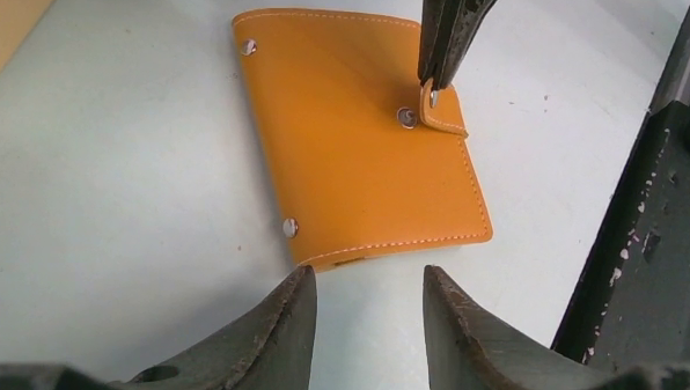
Comparing the surface at <283, 152> and the surface at <34, 388>, the smaller distance from the camera belongs to the surface at <34, 388>.
The distance from the camera to the surface at <195, 358> comes out to 81 millimetres.
The range from the camera to the surface at <0, 279> is 142 millimetres.
Of the surface at <85, 60> and the surface at <5, 211>, the camera is closer to the surface at <5, 211>.
The surface at <430, 287> sits 126 millimetres from the camera.
The surface at <0, 279> and the surface at <430, 287> are 118 millimetres apart.
